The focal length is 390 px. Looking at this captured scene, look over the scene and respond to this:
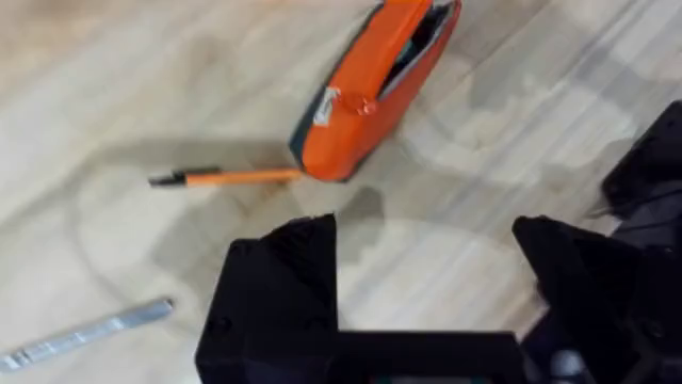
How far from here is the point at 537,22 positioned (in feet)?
1.661

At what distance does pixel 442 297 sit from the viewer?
470 millimetres

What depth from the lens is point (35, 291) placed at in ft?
1.126

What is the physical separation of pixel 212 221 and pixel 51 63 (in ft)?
0.651

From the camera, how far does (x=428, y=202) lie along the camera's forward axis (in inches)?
18.20

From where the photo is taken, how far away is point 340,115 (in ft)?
1.165

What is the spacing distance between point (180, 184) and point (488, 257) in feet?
1.218

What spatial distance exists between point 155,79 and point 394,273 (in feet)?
1.062

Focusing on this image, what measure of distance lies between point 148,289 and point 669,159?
0.691 meters

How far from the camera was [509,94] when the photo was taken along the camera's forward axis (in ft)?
1.624

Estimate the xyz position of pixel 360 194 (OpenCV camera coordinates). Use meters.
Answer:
(0.026, -0.001, 0.436)

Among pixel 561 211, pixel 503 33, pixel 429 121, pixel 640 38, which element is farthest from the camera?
pixel 640 38

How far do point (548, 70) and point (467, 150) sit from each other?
0.166m

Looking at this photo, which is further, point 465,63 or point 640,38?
point 640,38

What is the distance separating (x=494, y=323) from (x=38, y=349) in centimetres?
49.0

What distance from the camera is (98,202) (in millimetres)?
357

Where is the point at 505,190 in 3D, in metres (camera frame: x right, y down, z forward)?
(0.214, -0.007, 0.496)

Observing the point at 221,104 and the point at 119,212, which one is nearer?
the point at 119,212

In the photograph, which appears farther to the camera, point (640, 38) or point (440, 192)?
point (640, 38)

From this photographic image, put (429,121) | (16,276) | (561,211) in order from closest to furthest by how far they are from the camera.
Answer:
1. (16,276)
2. (429,121)
3. (561,211)

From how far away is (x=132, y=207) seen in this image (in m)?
0.366

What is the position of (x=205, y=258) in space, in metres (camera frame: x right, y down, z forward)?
(-0.132, 0.062, 0.386)

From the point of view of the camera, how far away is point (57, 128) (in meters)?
0.347
